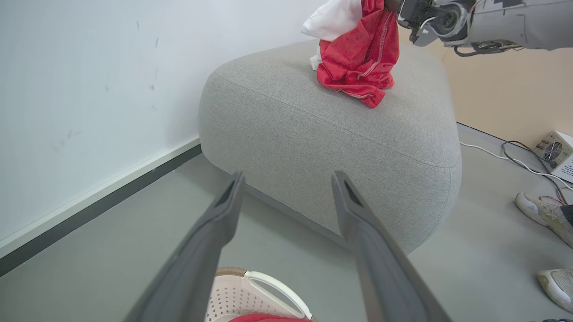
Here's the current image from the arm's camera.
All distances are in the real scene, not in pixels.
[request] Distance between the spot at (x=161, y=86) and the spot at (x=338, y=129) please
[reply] 41.1 centimetres.
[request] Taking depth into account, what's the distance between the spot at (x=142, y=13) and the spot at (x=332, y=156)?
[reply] 44.4 centimetres.
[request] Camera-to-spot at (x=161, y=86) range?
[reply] 48.6 centimetres.
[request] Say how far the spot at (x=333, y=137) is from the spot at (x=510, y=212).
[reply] 80.8 centimetres.
